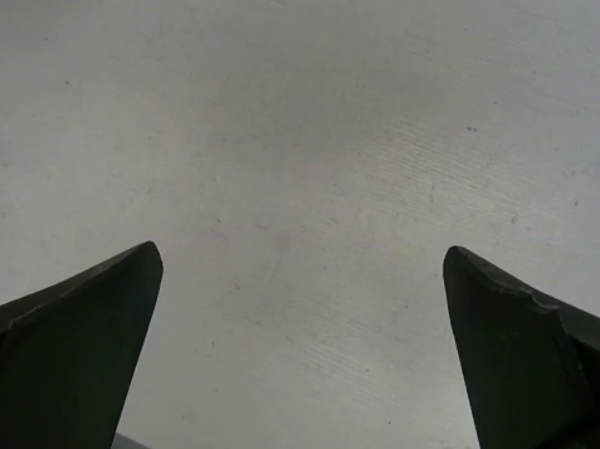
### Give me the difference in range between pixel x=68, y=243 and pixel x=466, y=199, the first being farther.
2.5 in

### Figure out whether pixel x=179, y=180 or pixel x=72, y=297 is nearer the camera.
pixel x=72, y=297

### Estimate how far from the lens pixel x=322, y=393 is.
15.7 in

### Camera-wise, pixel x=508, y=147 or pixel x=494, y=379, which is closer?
pixel x=494, y=379

